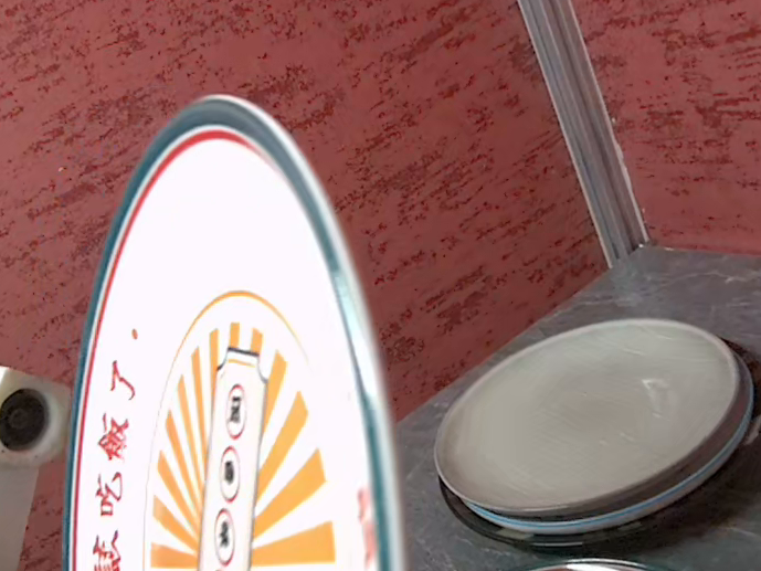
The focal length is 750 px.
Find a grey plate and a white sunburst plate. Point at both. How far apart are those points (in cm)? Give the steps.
Grey plate: at (606, 410), depth ≈ 52.0 cm
White sunburst plate: at (231, 503), depth ≈ 16.1 cm
Difference in the image plane ≈ 21.2 cm
Depth difference = 52.0 - 16.1 = 35.9 cm
Distance = √(difference in the image plane² + depth difference²) = √(21.2² + 35.9²) = 41.7 cm
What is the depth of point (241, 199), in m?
0.154
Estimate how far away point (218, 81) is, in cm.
65.5
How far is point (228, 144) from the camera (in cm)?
15.4
